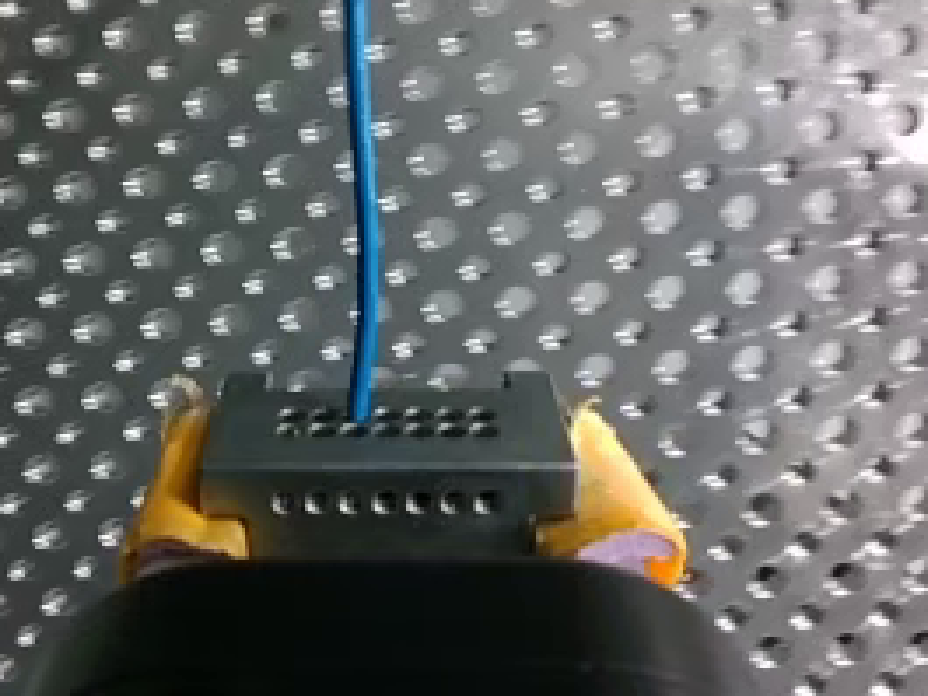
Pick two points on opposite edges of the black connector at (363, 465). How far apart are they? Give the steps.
Actual size: about 4.1 cm
Endpoints: (201, 465), (572, 465)
Apparent size = 572 - 201 = 371 px
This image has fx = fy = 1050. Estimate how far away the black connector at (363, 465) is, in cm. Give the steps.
Depth = focal length * actual size / apparent size = 1050 * 4.1 / 371 = 11.6 cm
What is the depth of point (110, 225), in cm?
29.8
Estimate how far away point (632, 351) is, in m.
0.283
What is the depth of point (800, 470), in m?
0.284
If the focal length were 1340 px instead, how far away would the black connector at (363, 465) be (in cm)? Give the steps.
Depth = focal length * actual size / apparent size = 1340 * 4.1 / 371 = 14.8 cm
